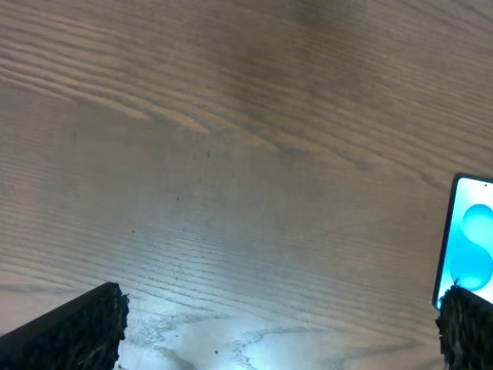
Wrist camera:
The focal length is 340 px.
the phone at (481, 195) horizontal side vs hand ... right
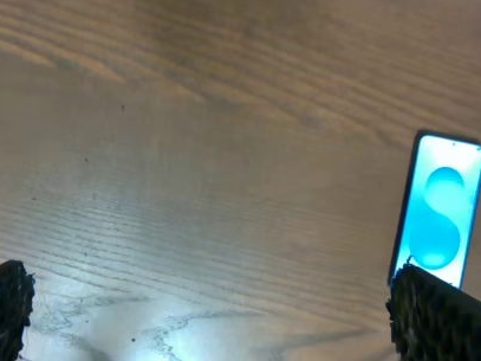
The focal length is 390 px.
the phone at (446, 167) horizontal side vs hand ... right
